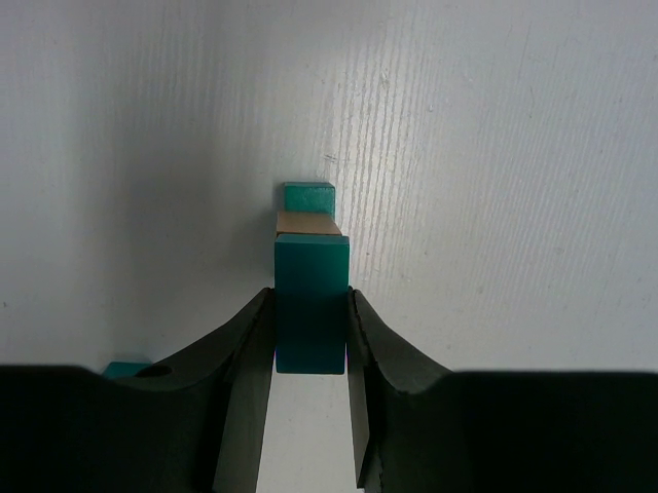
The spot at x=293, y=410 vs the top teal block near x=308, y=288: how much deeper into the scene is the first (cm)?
11.6 cm
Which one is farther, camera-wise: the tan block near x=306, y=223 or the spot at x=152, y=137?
the spot at x=152, y=137
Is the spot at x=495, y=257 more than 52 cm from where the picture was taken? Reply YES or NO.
NO
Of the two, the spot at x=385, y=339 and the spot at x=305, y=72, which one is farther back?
the spot at x=305, y=72
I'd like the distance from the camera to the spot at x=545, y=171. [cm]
23.1 cm
